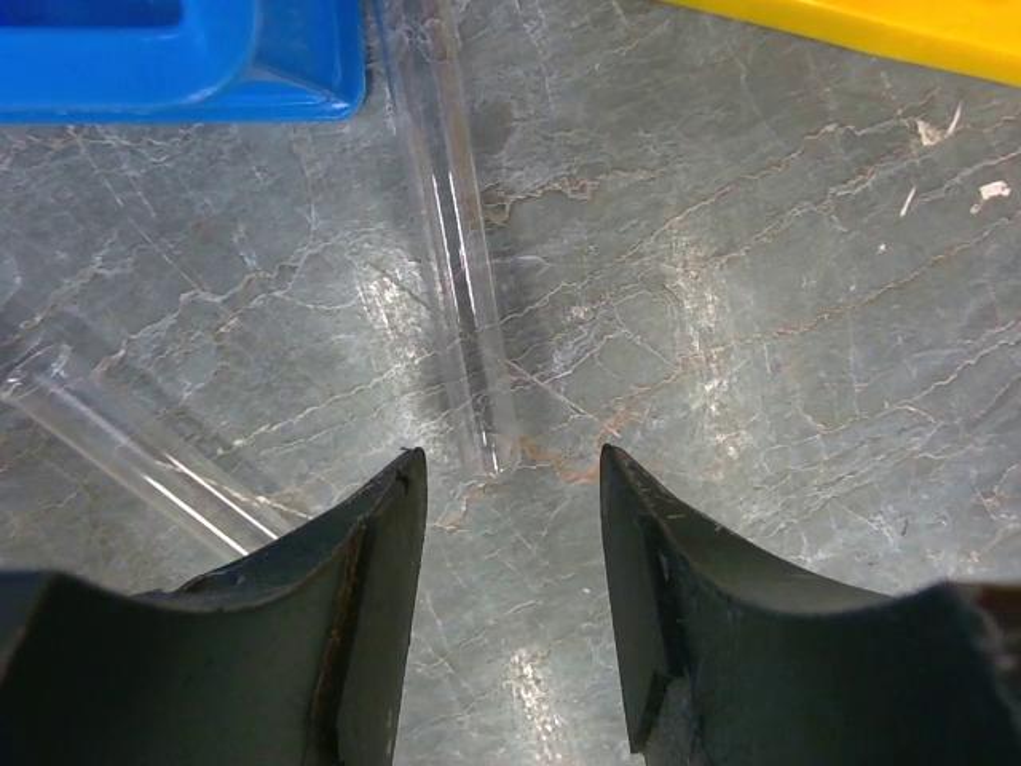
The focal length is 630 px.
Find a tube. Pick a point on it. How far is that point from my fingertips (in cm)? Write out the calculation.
Where the fingertips would meet: pixel (511, 467), depth ≈ 14.9 cm
Tube: pixel (420, 43), depth ≈ 15.7 cm
Forward = object depth - fingertip depth = 15.7 - 14.9 = 0.8 cm
Right of the fingertips ≈ -2.3 cm
Down from the fingertips ≈ -10.6 cm
Straight-line distance = √(forward² + right² + down²) = √(0.8² + (-2.3)² + (-10.6)²) = 10.9 cm
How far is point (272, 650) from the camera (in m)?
0.056
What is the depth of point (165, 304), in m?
0.178
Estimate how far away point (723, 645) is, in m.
0.060
